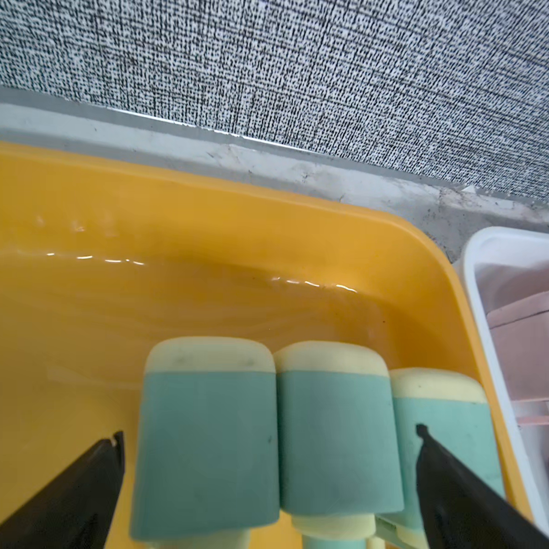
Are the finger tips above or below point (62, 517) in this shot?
above

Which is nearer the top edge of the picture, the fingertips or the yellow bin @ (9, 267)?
the yellow bin @ (9, 267)

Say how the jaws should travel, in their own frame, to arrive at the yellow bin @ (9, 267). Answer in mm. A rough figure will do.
152 to the left, 10 up and 106 forward

